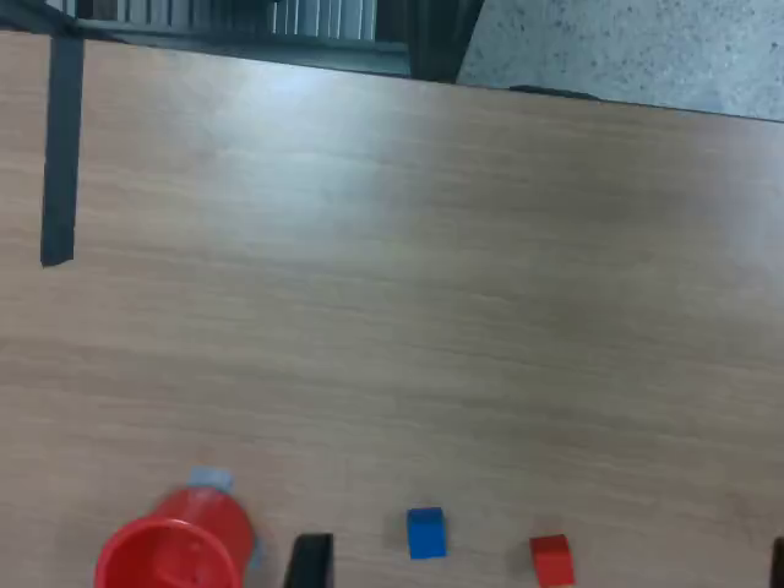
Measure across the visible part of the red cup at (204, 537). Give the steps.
Real size ≈ 9.8 cm
Edge pixels: (112, 537), (254, 537)
Apparent size = 254 - 112 = 142 px
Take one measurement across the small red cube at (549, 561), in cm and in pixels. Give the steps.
Real size ≈ 2.5 cm
Edge pixels: (534, 564), (571, 559)
Apparent size = √((571 - 534)² + (564 - 559)²) = 37 px
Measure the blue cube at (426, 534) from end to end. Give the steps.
Real size ≈ 3.3 cm
Edge pixels: (425, 509), (428, 558)
Apparent size = √((428 - 425)² + (558 - 509)²) = 49 px
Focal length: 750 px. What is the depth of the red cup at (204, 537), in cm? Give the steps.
Distance from the camera = focal length × real size / apparent size = 750 × 9.8 / 142 = 51.8 cm
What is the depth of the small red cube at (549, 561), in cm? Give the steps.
Distance from the camera = focal length × real size / apparent size = 750 × 2.5 / 37 = 50.7 cm
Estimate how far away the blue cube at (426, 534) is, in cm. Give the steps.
Distance from the camera = focal length × real size / apparent size = 750 × 3.3 / 49 = 50.5 cm
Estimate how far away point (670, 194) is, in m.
0.508
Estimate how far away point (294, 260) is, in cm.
52.4
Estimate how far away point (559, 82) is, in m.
1.202
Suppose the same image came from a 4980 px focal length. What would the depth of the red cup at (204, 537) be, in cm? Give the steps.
Distance from the camera = focal length × real size / apparent size = 4980 × 9.8 / 142 = 343.7 cm
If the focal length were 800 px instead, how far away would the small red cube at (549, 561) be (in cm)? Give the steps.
Distance from the camera = focal length × real size / apparent size = 800 × 2.5 / 37 = 54.1 cm
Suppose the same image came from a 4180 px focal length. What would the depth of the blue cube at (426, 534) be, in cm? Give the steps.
Distance from the camera = focal length × real size / apparent size = 4180 × 3.3 / 49 = 281.5 cm
